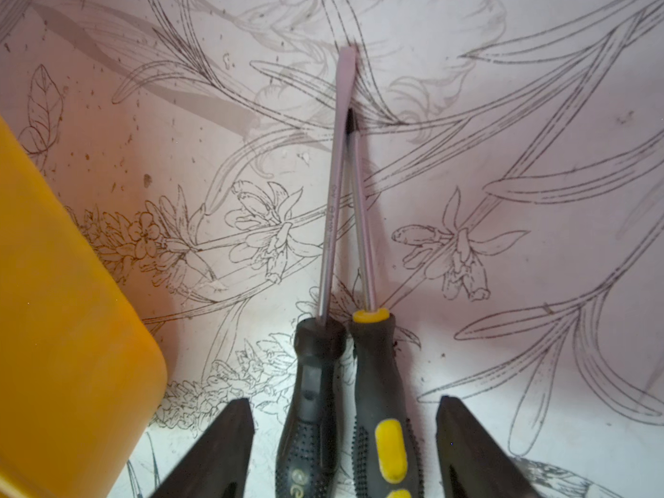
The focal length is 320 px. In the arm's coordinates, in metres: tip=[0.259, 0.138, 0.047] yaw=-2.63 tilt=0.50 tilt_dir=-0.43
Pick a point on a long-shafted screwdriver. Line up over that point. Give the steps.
Long-shafted screwdriver: at (387, 462)
Where the gripper would land: (365, 379)
Gap right in the picture ≈ 0.010 m
Gap up in the picture ≈ -0.025 m
Picture right, in the arm's axes = (cos(yaw), sin(yaw)) = (cos(-2.63), sin(-2.63)) = (-0.872, -0.490)
Picture up, in the arm's axes = (-sin(yaw), cos(yaw)) = (0.490, -0.872)
Move = gap right * picture right + gap up * picture up = 0.010 * (-0.872, -0.490) + (-0.025) * (0.490, -0.872) = (-0.021, 0.017) m
Target = tip + move = (0.259, 0.138) + (-0.021, 0.017) = (0.238, 0.155) m
Distance to move = sqrt((-0.021)^2 + 0.017^2) = 0.027 m
Already lined up (within 0.02 m)? 0.027 >= 0.02, so no
